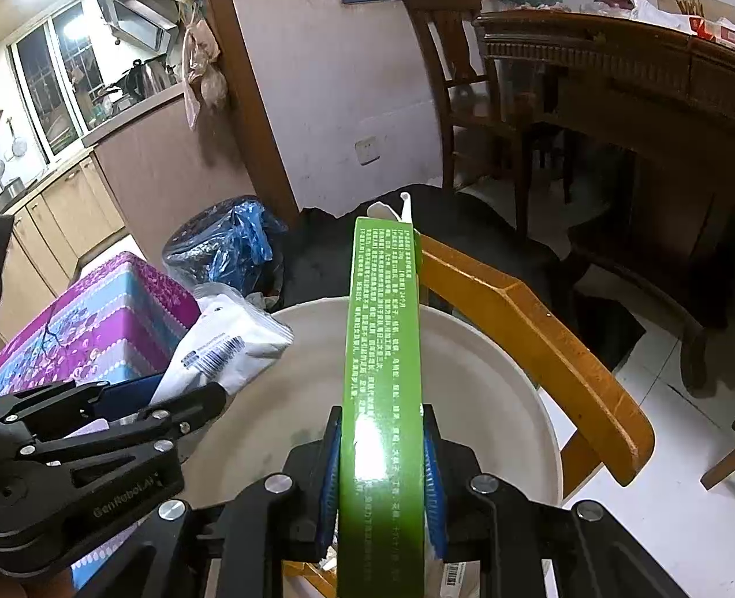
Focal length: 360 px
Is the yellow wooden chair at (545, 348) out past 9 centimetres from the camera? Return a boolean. True
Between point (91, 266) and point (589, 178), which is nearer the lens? Point (589, 178).
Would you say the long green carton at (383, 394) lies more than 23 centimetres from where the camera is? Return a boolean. False
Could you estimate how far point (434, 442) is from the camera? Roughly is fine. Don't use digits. Ten centimetres.
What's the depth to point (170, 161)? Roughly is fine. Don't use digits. One hundred nine centimetres.
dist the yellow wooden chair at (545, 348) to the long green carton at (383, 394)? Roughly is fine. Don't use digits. Thirteen centimetres.
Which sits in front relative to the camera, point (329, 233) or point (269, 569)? Point (269, 569).
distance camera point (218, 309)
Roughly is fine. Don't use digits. Nineteen centimetres.
